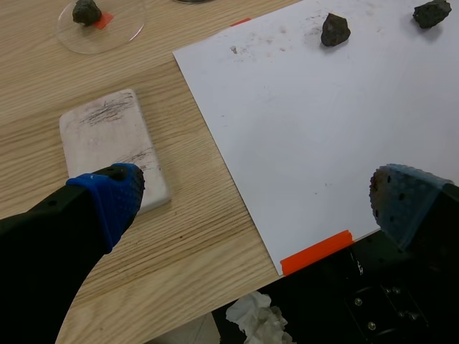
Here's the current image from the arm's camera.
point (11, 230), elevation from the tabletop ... 5.3 inches
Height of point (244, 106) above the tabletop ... 0.0 inches
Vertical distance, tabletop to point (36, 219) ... 5.0 inches
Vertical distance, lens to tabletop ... 7.4 inches
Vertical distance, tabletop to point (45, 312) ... 4.6 inches
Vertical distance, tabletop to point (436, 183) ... 4.4 inches
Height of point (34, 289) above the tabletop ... 4.8 inches
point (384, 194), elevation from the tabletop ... 3.7 inches
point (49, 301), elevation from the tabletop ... 4.6 inches
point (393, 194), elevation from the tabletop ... 3.8 inches
